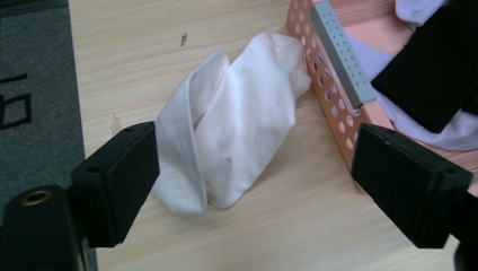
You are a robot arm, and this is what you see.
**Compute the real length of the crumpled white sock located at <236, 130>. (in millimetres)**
177 mm

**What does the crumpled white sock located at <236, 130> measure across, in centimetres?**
9.1 cm

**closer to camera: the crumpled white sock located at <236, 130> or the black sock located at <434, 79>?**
The crumpled white sock

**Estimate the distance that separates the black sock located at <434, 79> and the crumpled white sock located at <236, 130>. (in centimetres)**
19.6 cm

